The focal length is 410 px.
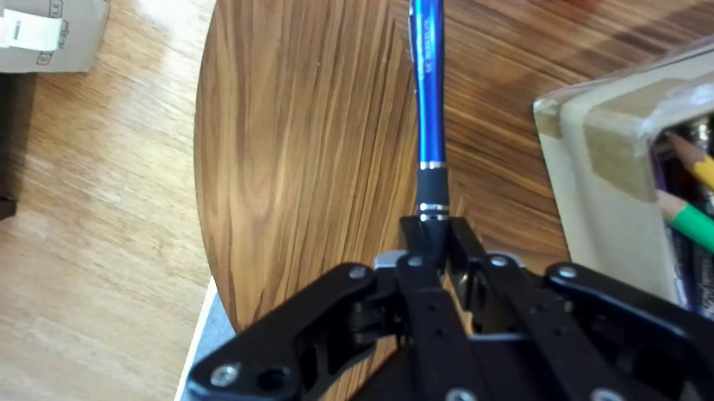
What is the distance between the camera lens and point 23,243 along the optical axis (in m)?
1.449

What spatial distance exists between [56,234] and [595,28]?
1.704m

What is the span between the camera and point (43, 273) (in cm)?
148.2

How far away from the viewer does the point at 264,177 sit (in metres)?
0.242

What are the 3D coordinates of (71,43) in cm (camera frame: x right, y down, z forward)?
(-78.6, -43.6, 111.8)

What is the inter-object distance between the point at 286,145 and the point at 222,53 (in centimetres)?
5.9

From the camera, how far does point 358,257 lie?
0.819ft

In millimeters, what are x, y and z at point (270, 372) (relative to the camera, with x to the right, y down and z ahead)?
(-18, 35, 85)

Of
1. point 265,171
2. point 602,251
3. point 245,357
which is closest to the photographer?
point 245,357

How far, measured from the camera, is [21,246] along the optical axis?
1454 millimetres

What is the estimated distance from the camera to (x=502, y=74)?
0.208 m

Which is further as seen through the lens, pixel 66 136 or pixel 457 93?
pixel 66 136

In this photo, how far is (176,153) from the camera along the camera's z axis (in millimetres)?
1282

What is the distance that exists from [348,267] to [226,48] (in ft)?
0.525

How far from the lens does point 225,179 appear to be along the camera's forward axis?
24.5cm

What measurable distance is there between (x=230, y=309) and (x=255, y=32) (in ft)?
0.572

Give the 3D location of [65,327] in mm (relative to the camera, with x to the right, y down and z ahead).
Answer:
(-1113, 474, 1552)

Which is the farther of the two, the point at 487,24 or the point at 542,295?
the point at 487,24

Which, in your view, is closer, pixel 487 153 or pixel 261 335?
pixel 261 335

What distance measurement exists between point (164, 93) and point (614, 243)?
1314 mm

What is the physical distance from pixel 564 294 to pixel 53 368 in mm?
2069

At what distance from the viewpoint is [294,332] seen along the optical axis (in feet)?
0.312

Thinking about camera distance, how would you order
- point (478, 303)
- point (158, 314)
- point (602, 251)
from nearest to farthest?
point (478, 303) → point (602, 251) → point (158, 314)
